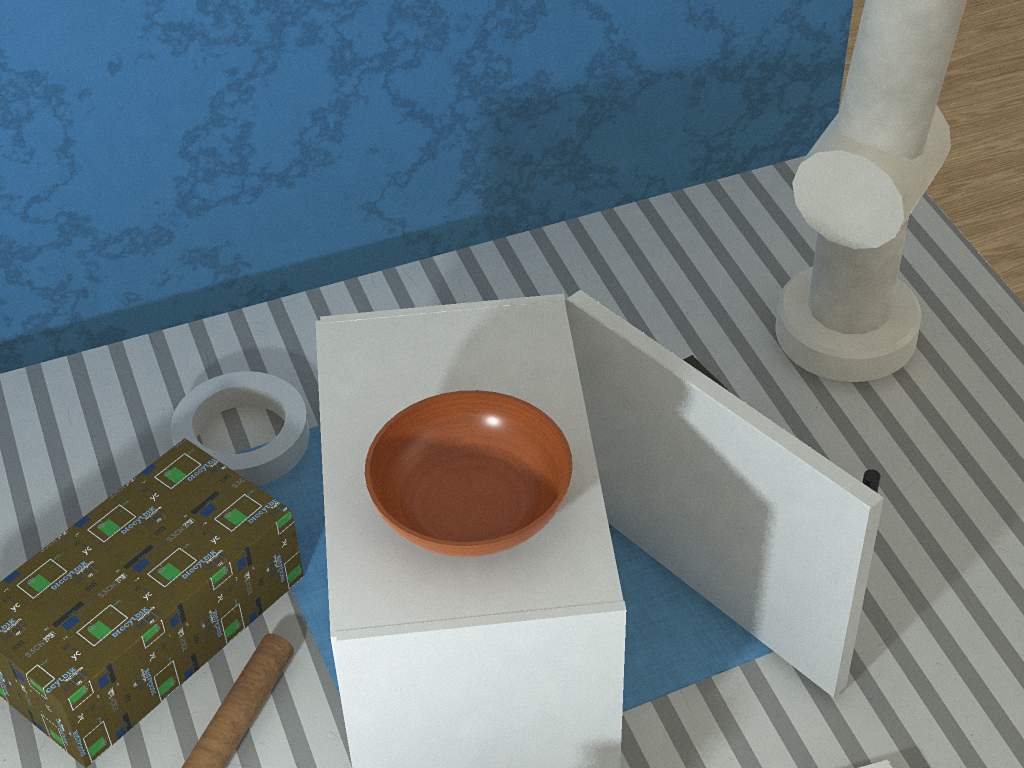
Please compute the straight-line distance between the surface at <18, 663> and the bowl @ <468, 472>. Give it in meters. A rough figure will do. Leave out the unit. 0.3
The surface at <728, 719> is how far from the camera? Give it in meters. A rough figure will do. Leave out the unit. 1.2
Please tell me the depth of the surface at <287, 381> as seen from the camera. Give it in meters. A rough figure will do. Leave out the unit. 1.5
